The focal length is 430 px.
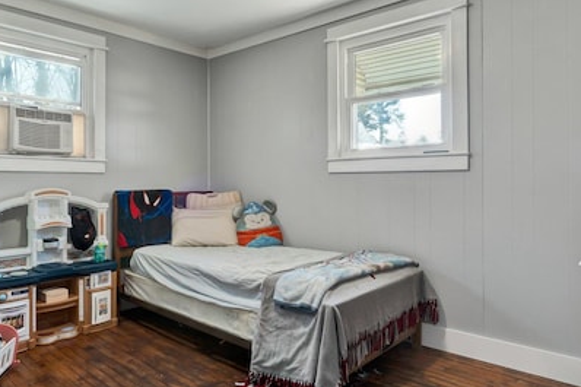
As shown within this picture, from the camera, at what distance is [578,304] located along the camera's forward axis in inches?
108

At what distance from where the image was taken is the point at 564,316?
278cm

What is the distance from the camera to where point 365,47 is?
11.5ft

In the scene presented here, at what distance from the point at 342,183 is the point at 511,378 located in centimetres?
170

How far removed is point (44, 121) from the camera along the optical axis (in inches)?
125

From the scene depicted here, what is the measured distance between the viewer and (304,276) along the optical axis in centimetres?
248

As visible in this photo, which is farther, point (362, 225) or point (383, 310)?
point (362, 225)

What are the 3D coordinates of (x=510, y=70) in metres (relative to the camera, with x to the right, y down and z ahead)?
(1.36, -0.78, 2.90)

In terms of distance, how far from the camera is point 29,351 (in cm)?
284

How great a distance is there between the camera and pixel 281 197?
4.04 metres

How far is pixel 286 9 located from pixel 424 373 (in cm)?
286

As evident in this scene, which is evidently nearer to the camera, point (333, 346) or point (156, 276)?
point (333, 346)

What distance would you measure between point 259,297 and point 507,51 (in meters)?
2.19

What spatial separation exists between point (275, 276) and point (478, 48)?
200cm

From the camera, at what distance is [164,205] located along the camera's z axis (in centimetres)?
398

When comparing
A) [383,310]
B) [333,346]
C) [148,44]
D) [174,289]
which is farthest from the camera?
[148,44]

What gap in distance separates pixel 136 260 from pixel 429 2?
9.82 ft

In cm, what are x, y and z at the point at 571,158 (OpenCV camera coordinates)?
(160, -21, 273)

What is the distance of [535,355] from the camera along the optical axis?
2859 millimetres

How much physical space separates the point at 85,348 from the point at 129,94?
2233 millimetres

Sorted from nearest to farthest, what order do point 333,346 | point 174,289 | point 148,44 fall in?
point 333,346, point 174,289, point 148,44

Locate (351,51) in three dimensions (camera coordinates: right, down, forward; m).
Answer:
(0.48, -1.16, 3.60)

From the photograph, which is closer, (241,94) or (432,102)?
(432,102)
